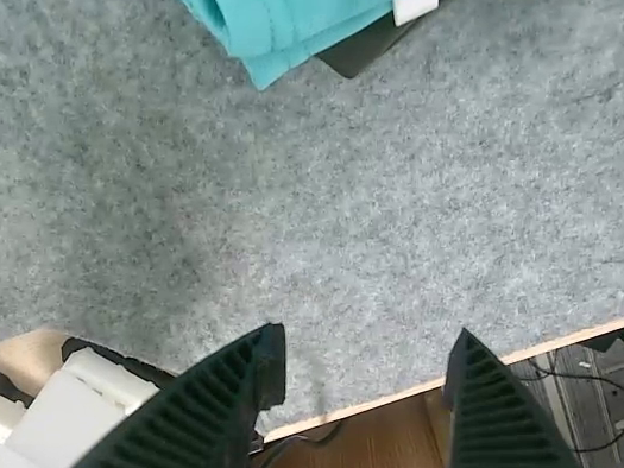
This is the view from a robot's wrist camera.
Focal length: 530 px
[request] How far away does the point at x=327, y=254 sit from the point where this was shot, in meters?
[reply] 0.223 m.
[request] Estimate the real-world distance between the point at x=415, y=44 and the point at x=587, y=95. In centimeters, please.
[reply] 6.7 cm.
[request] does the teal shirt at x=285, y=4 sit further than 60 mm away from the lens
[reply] Yes.
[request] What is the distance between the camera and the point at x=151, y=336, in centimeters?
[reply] 23.5 cm.
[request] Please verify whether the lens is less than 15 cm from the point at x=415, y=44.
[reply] No.
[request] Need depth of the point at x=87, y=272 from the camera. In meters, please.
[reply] 0.224 m.
